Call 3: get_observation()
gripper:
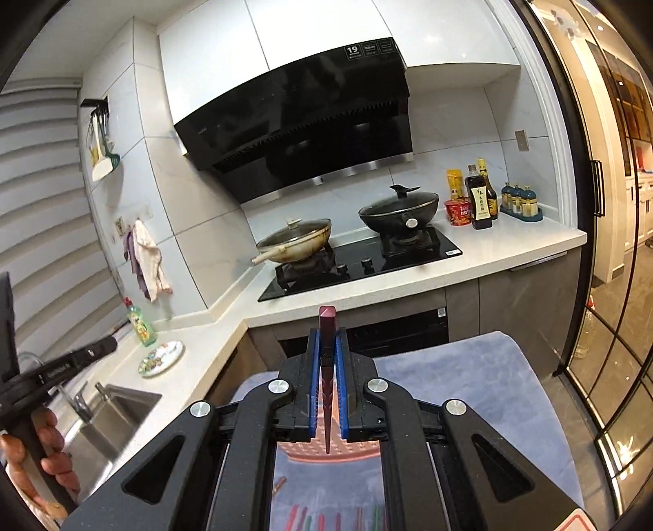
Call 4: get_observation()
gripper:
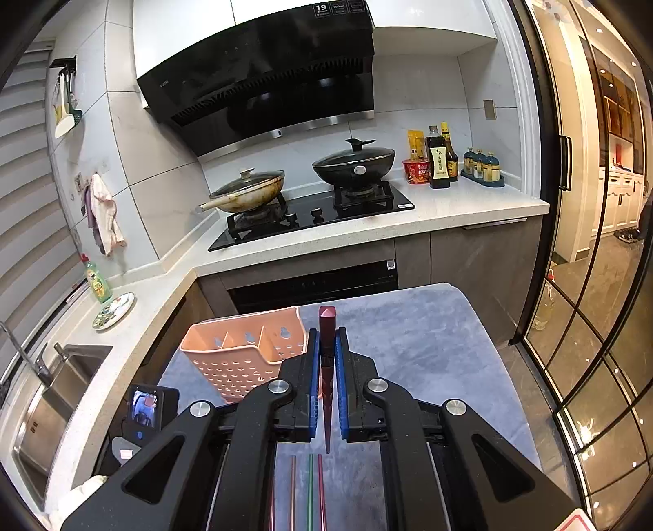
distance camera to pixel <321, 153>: 113.8 centimeters
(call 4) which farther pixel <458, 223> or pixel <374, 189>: pixel <374, 189>
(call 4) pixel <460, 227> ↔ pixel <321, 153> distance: 75.8 centimeters
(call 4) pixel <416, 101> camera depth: 98.2 centimeters
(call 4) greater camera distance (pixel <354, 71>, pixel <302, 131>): pixel <302, 131>
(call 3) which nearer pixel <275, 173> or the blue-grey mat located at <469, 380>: the blue-grey mat located at <469, 380>
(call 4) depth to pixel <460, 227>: 72.1 centimeters
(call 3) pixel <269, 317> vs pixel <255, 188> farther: pixel <255, 188>
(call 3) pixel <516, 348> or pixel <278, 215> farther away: pixel <278, 215>
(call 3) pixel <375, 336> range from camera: 82.0 centimeters
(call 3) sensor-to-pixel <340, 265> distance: 90.1 centimeters
